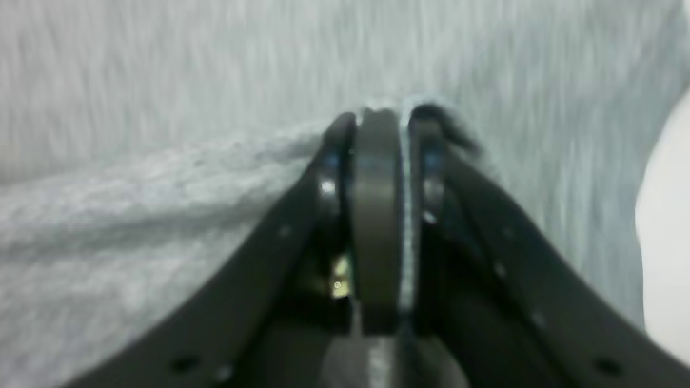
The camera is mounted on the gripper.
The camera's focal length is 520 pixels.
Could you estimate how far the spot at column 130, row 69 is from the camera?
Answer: About 7.5 inches
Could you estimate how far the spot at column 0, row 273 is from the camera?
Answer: About 7.0 inches
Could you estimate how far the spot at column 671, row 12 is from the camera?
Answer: About 6.9 inches
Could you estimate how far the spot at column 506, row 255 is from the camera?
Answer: About 2.9 inches
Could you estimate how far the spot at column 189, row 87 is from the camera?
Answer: About 7.3 inches
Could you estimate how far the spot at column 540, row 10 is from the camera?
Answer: About 6.7 inches
